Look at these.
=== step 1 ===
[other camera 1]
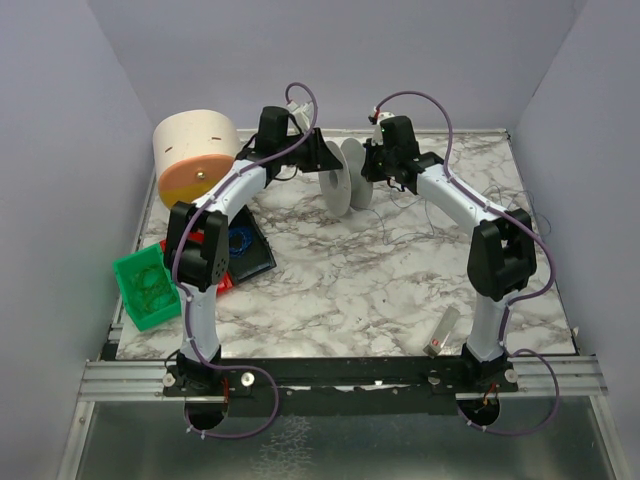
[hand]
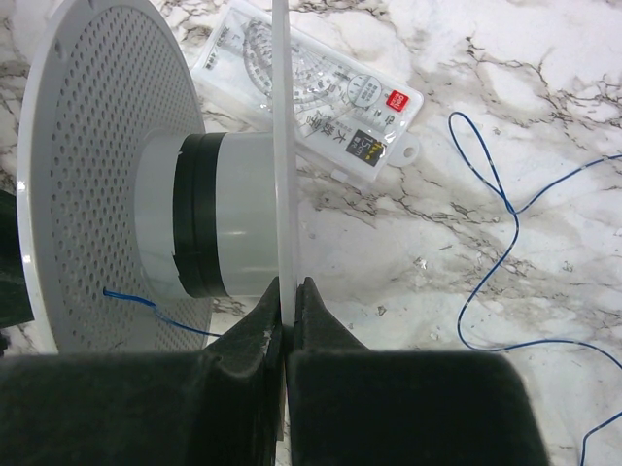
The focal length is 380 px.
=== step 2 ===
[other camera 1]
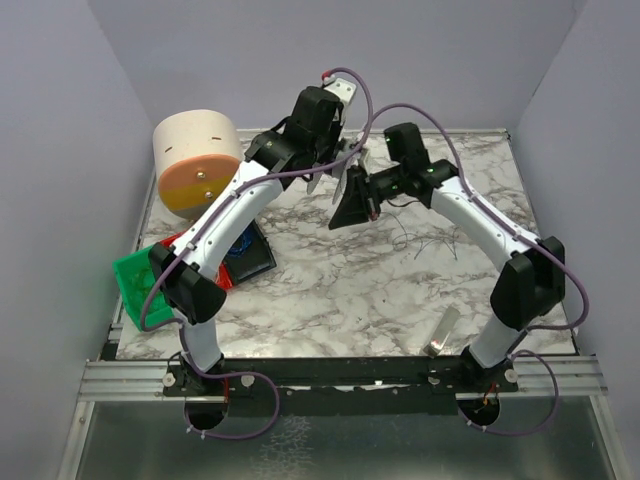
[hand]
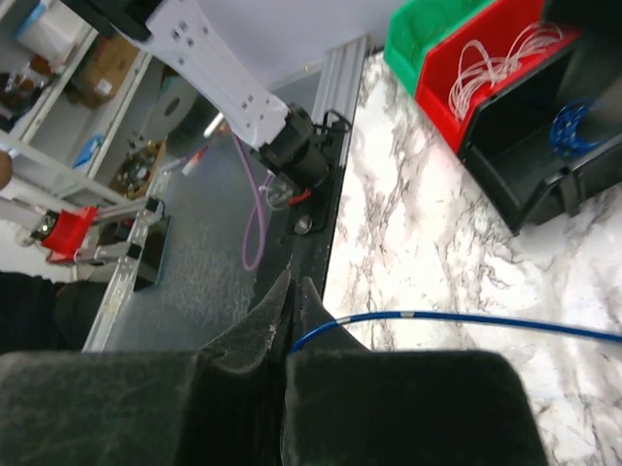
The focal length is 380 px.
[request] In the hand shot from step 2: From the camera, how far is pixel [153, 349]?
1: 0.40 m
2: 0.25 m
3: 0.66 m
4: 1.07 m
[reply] 3
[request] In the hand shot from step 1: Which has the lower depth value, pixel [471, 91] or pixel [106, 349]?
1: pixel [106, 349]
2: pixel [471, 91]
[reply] 1
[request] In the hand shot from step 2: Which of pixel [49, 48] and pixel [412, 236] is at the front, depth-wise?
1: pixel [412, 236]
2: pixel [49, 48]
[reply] 1
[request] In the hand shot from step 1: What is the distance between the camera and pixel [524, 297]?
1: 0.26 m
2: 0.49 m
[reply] 1
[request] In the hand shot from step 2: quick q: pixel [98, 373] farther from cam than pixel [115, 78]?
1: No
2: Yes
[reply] 1
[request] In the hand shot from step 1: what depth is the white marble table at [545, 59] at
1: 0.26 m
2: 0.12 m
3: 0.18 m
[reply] 1
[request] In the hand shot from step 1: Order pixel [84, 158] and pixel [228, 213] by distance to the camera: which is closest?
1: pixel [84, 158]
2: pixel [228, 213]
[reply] 1
